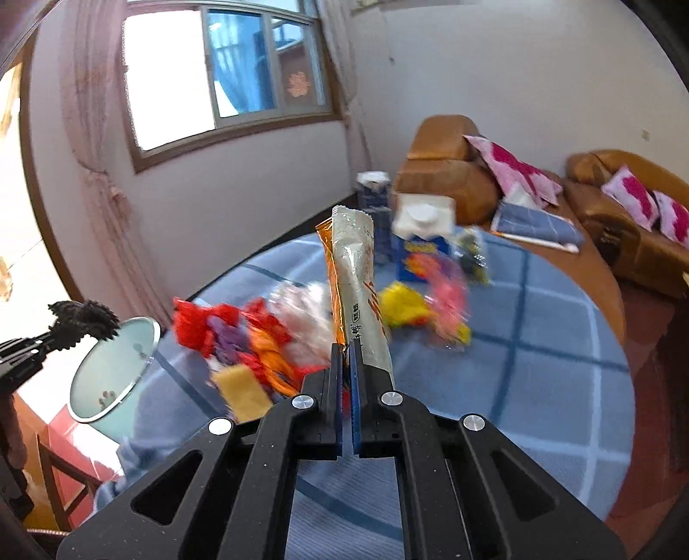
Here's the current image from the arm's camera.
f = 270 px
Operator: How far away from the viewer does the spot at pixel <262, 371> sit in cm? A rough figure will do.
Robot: 21 centimeters
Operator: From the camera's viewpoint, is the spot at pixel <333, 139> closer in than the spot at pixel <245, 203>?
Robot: no
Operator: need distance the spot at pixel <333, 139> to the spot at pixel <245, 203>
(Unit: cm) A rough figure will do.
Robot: 109 centimeters
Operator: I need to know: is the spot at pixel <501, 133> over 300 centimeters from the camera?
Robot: no
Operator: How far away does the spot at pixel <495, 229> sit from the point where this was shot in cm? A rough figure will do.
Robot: 89 centimeters
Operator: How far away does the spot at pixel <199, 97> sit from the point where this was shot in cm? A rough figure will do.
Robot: 109 centimeters
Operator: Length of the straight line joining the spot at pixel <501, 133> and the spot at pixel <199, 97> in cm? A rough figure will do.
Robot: 231 centimeters
